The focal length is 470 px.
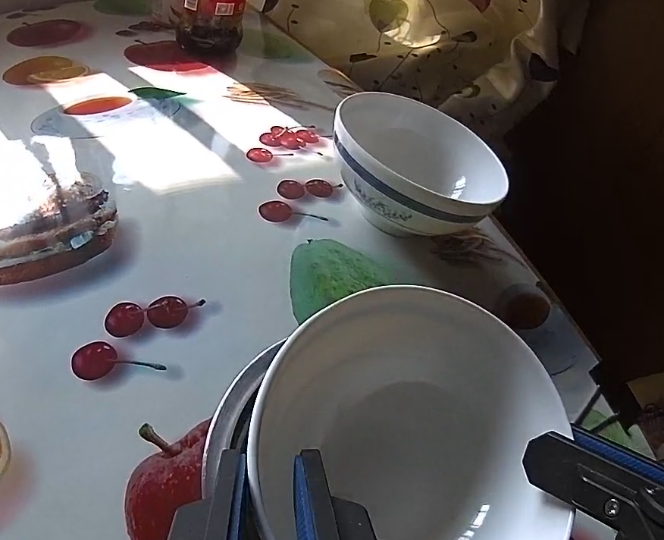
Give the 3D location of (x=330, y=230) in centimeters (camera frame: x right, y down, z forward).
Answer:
(0.0, -2.4, 28.3)

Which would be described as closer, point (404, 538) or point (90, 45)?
point (404, 538)

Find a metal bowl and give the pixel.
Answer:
(226, 422)

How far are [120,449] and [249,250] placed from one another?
127 millimetres

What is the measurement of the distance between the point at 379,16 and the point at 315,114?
0.824 ft

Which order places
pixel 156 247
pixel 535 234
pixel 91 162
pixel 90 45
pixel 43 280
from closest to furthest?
pixel 43 280
pixel 156 247
pixel 91 162
pixel 90 45
pixel 535 234

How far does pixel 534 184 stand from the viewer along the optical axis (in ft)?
3.139

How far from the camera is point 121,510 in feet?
0.476

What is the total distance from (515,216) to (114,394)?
989mm

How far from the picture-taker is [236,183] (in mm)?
286

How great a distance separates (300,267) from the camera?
0.255 m

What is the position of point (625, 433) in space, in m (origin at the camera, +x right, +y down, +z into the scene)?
(0.206, 0.099, 0.260)

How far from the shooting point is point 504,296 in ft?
0.982

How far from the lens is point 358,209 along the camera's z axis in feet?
1.003

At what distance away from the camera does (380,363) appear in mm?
154

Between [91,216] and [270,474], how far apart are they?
0.186 metres

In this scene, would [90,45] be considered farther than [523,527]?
Yes

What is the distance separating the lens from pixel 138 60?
1.220 ft

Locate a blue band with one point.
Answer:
(393,202)
